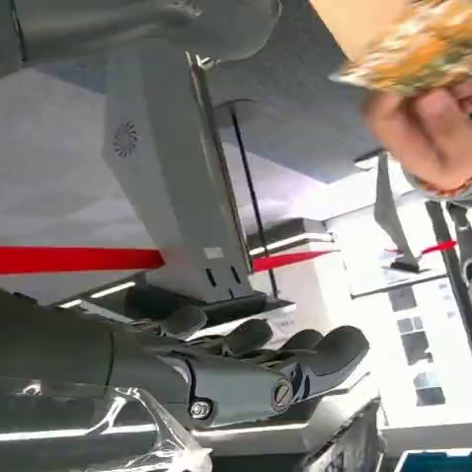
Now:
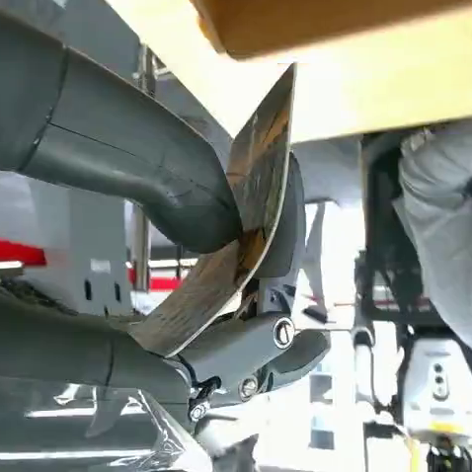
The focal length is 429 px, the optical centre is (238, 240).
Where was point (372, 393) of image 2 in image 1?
out of view
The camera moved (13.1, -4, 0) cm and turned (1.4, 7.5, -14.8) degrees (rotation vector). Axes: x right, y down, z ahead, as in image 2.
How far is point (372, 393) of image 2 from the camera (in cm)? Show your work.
Same point in image 1: out of view, so can't triangulate
Estimated depth ≈ 173.1 cm
